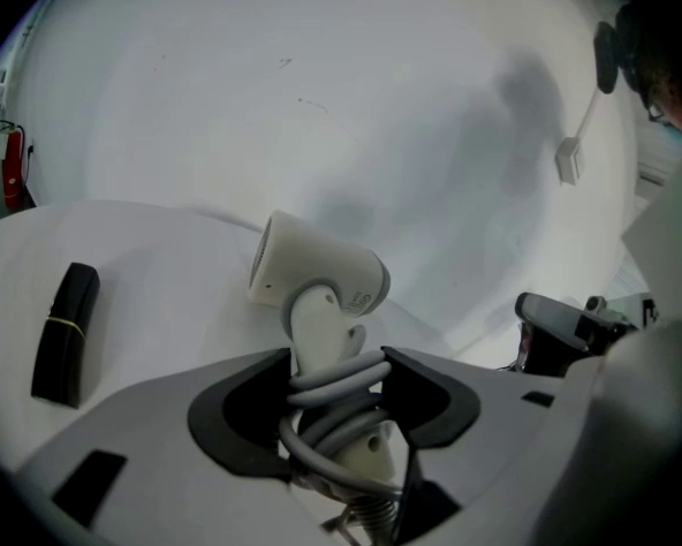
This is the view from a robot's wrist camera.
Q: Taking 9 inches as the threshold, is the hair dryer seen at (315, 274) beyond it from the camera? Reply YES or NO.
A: NO
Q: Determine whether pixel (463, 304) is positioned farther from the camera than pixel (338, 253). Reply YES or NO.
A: YES
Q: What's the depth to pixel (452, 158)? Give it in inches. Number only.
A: 8.8
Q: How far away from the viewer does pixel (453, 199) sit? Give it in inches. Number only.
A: 10.2
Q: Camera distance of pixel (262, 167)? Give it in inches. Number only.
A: 8.8
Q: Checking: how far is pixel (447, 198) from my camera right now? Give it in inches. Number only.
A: 10.2
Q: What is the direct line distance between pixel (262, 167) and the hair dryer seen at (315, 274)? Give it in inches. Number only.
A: 8.4
